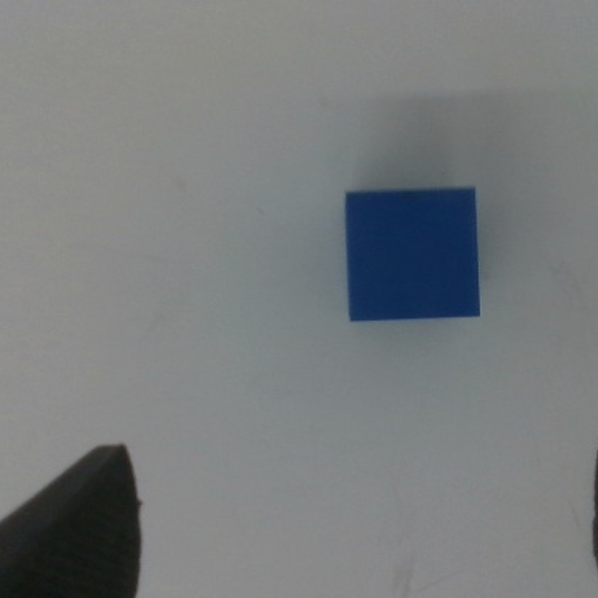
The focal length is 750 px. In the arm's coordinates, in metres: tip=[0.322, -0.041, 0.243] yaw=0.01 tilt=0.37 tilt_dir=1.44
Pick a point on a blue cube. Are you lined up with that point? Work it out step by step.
Blue cube: at (409, 226)
Where the gripper would land: (335, 368)
Error right in the picture ≈ 0.028 m
Error up in the picture ≈ 0.058 m
Picture right, in the arm's axes = (cos(yaw), sin(yaw)) = (cos(0.01), sin(0.01)) = (1.000, 0.010)
Picture up, in the arm's axes = (-sin(yaw), cos(yaw)) = (-0.010, 1.000)
Move = error right · picture right + error up · picture up = 0.028 · (1.000, 0.010) + 0.058 · (-0.010, 1.000) = (0.027, 0.058) m
Target = tip + move = (0.322, -0.041) + (0.027, 0.058) = (0.349, 0.017) m
Length of the move = √(0.027² + 0.058²) = 0.064 m
Lined up (within 0.02 m)? 0.064 ≥ 0.02, so no
